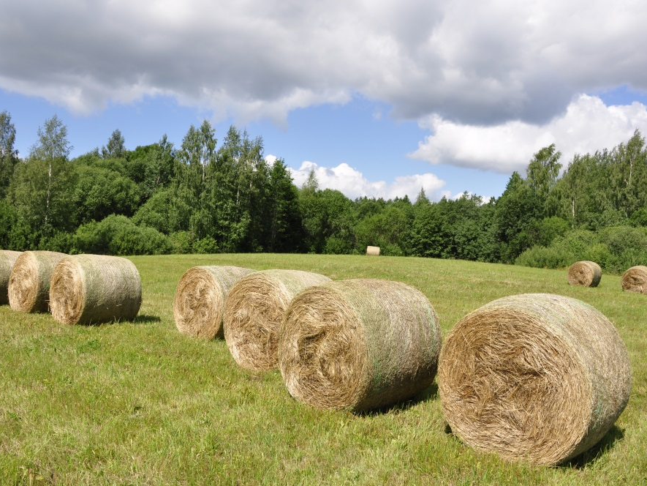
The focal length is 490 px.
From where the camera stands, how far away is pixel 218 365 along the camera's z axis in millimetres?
8085

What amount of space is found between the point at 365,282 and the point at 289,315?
120 centimetres

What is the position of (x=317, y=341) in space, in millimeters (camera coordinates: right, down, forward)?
(-80, 1319, 6511)

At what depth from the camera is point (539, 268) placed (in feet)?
148

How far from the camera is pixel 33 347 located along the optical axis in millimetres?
8397

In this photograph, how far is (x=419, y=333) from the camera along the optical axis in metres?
6.33

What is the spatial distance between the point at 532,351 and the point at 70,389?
18.6ft

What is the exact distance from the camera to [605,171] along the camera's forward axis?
77.9 meters

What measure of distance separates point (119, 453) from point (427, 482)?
2.97 metres

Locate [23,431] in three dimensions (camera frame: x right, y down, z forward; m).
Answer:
(-3.19, 2.00, 5.10)

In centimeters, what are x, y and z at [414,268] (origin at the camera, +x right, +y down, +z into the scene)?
(646, 180, 3482)

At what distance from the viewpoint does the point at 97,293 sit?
10641mm

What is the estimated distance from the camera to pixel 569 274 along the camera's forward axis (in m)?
29.0

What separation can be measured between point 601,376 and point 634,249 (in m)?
48.9

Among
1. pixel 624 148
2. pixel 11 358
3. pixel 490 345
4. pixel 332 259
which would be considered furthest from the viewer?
pixel 624 148

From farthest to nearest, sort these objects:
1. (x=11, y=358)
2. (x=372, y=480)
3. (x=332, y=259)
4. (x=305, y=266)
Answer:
(x=332, y=259)
(x=305, y=266)
(x=11, y=358)
(x=372, y=480)

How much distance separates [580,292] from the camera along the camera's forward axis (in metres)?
24.1

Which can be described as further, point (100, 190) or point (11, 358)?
point (100, 190)

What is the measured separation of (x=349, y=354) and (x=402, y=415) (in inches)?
39.9

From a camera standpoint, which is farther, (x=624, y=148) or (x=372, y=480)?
(x=624, y=148)

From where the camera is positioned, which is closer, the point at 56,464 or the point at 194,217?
the point at 56,464

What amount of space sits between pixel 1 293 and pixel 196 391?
9.82m

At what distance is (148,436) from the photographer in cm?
507
